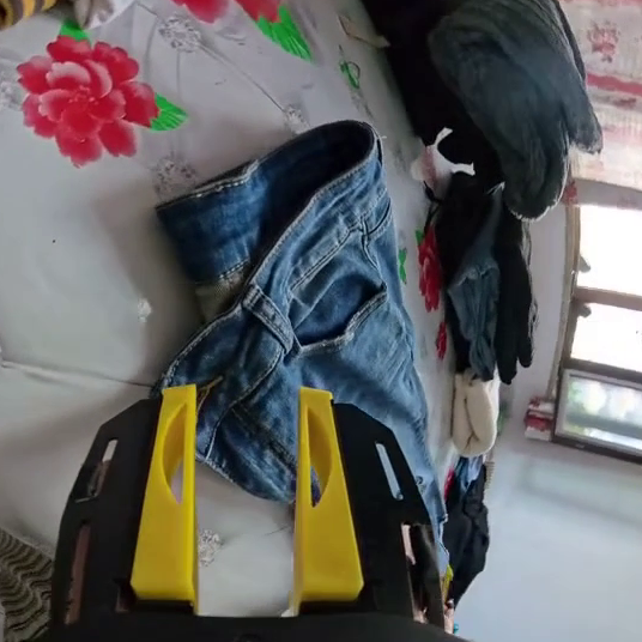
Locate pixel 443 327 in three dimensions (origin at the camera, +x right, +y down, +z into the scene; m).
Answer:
(0.255, 0.007, 0.690)

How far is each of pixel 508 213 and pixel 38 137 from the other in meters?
0.694

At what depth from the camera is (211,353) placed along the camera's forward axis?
178mm

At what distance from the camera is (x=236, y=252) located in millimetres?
186

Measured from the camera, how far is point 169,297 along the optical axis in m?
0.180

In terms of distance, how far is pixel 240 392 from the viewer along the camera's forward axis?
0.604ft

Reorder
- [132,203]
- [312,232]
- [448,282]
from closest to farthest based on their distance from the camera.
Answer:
[132,203], [312,232], [448,282]

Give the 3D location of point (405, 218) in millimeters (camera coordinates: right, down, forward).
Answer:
(126, -152, 492)

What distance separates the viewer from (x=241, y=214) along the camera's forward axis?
0.187 meters

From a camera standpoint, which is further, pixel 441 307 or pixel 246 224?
pixel 441 307

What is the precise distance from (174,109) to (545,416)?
2.621 m

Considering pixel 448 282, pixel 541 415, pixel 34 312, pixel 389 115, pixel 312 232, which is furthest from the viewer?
pixel 541 415

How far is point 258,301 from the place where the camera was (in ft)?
0.616

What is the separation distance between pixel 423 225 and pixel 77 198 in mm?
523

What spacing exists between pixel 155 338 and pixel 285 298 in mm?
83

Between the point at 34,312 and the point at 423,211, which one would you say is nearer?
the point at 34,312

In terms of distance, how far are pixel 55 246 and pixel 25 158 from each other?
47mm

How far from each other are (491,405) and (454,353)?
174 mm

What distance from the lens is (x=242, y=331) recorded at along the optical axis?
0.186 metres

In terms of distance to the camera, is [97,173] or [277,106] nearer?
[97,173]

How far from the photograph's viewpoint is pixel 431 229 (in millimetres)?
593

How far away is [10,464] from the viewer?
3.97 inches

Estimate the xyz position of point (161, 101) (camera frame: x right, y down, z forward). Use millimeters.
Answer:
(-89, -140, 171)
